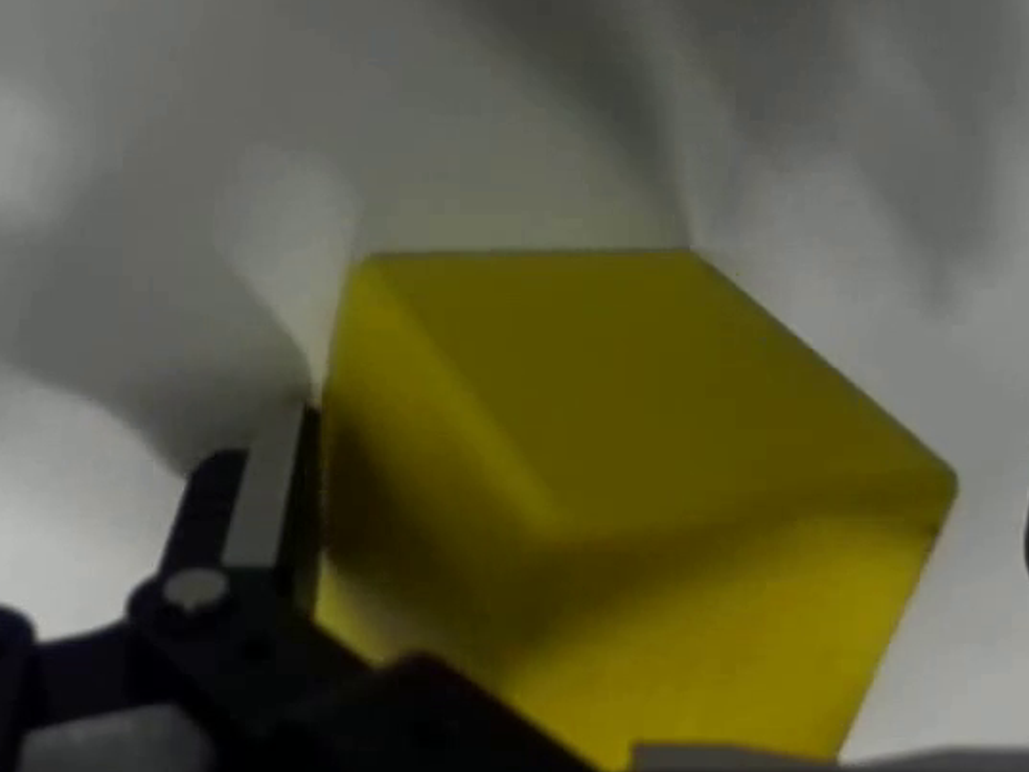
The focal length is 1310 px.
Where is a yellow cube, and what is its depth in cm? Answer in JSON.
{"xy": [623, 424], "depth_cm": 12.9}
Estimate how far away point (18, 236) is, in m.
0.132
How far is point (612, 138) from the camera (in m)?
0.155
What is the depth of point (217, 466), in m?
0.143
